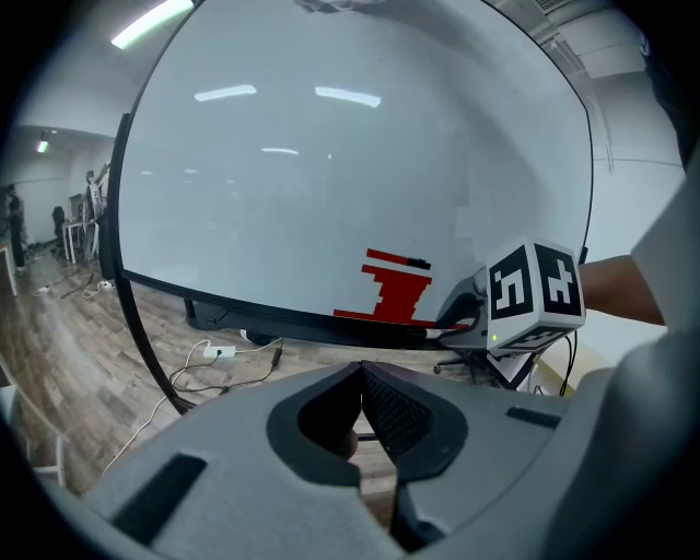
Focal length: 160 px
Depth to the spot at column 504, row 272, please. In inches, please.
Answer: around 4.6 inches
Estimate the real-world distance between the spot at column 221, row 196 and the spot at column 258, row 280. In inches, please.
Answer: around 4.8 inches
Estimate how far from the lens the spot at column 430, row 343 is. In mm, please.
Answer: around 244 millimeters
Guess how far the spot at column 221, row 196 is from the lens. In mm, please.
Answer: around 162 millimeters
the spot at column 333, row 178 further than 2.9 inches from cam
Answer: yes
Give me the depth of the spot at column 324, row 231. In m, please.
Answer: around 0.194 meters
